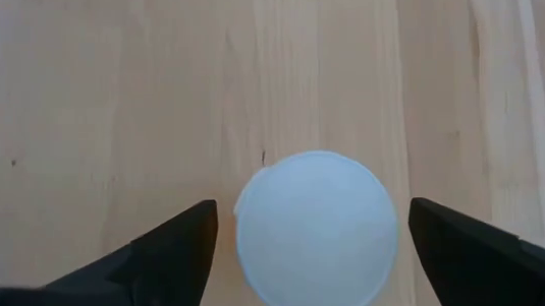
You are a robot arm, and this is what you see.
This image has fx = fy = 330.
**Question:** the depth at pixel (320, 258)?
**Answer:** It's roughly 8.6 centimetres from the lens.

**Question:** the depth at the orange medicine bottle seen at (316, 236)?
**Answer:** It's roughly 8.7 centimetres from the lens.

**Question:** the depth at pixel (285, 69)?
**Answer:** It's roughly 16.8 centimetres from the lens.

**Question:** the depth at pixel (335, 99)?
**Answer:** It's roughly 16.9 centimetres from the lens.

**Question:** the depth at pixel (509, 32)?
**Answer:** It's roughly 19.3 centimetres from the lens.

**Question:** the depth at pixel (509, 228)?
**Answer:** It's roughly 16.8 centimetres from the lens.

